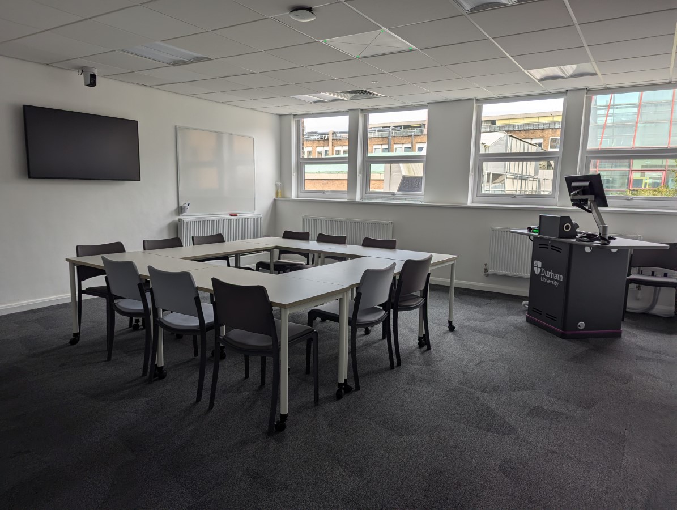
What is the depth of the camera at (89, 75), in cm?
491.8
